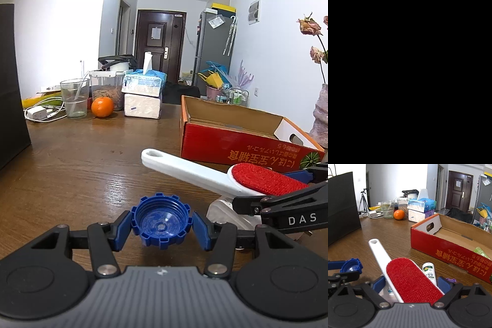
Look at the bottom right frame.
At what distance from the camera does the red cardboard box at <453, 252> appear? 21.7cm from the camera.
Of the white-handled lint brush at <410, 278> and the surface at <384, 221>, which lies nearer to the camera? The white-handled lint brush at <410, 278> is in front.
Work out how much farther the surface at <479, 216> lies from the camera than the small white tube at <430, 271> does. Looks like 193.4cm.
